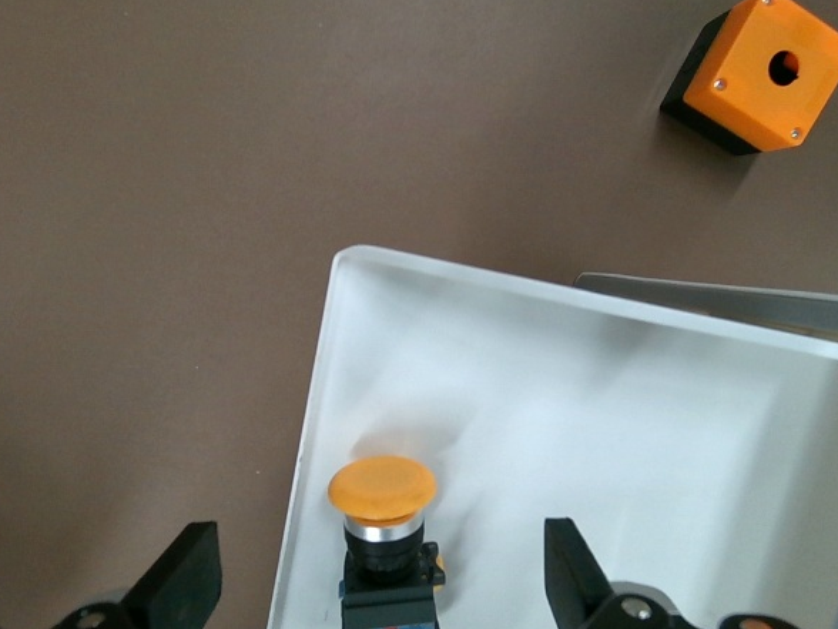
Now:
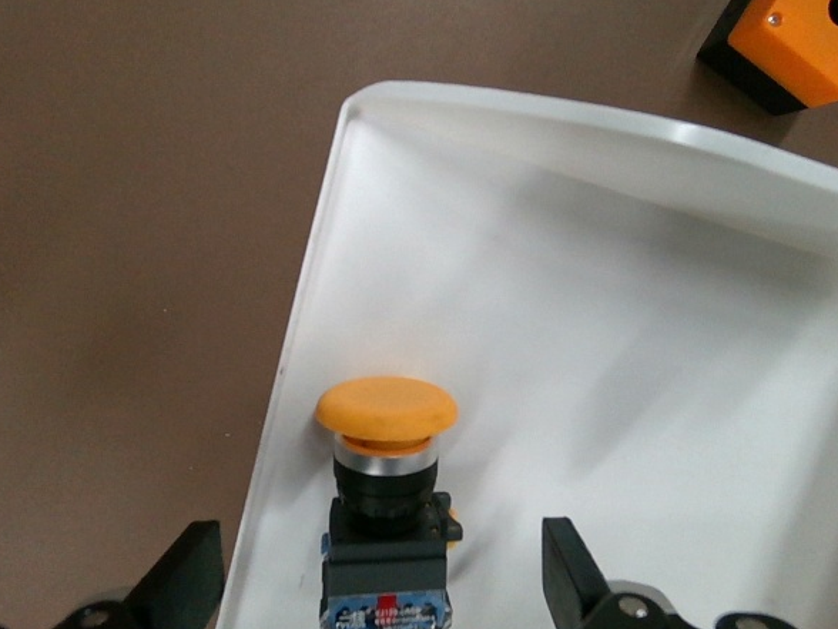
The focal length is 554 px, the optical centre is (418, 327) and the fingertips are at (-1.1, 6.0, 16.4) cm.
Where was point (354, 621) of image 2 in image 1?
out of view
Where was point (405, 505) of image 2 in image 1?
[400, 561]
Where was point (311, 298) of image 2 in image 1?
[320, 405]
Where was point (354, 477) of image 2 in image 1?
[359, 542]
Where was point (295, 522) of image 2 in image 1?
[318, 572]
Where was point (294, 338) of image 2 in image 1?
[308, 435]
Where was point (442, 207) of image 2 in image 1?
[420, 323]
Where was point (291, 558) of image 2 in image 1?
[316, 599]
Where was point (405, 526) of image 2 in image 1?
[401, 575]
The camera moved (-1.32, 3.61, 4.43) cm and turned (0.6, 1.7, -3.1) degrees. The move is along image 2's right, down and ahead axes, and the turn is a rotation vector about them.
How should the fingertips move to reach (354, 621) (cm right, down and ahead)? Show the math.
Same point in image 1: out of view, so can't triangulate
Depth by eye ≈ 15.1 cm
Right of the camera = (x - centre x) × depth / focal length = (354 - 418) × 15.1 / 554 = -1.7 cm
Down from the camera = (y - centre y) × depth / focal length = (621 - 327) × 15.1 / 554 = 8.0 cm
Offset = (right, down, depth) - fingertips = (-1.7, 8.0, 15.1) - (-1.1, 6.0, 16.4) = (-0.6, 2.0, -1.3) cm
Is that point where the fingertips would close? no
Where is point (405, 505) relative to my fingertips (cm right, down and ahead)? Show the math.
Same point in image 1: (400, 561)
Lens distortion: small
Corrected for the turn = (400, 561) rotated by (-0.6, -1.7, 3.1) degrees = (371, 567)
Parallax in y = 567 - 505 = 62 px
Pixels from centre = 567 - 327 = 240 px
Depth = (focal length × move down - pixels from centre × move ahead) / parallax = (554 × 3.61 - 240 × 4.43) / 62 = (1999.94 - 1063.2) / 62 = 936.74 / 62 = 15.1 cm
Right of the camera = (x - centre x) × depth / focal length = (405 - 418) × 15.1 / 554 = -0.4 cm
Down from the camera = (y - centre y) × depth / focal length = (505 - 327) × 15.1 / 554 = 4.9 cm
Offset = (right, down, depth) - fingertips = (-0.4, 4.9, 15.1) - (-1.1, 6.0, 16.4) = (0.7, -1.1, -1.3) cm
Is that point where the fingertips would close? maybe
